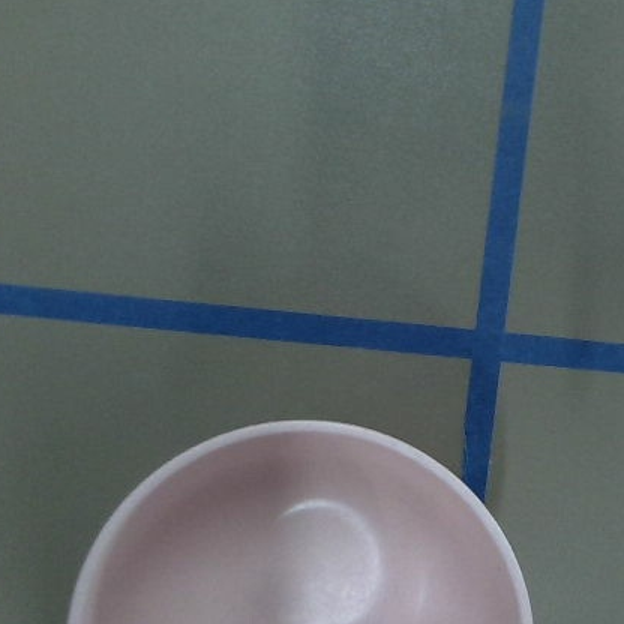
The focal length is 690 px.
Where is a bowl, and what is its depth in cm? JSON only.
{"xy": [296, 560], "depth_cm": 22.8}
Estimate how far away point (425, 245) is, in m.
0.237
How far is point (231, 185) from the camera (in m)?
0.233
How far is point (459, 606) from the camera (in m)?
0.208
